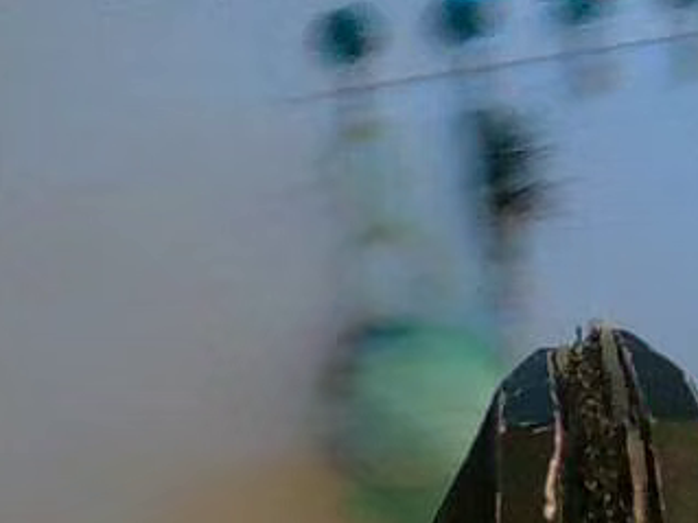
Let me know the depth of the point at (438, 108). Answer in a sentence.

The point at (438, 108) sits 32 centimeters from the camera.

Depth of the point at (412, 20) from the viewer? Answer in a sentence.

The point at (412, 20) appears at a camera distance of 32 centimeters.

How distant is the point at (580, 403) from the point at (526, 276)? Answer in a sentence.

distance from the point at (526, 276) to the point at (580, 403) is roughly 25 centimeters

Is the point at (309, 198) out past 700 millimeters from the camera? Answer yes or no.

No.

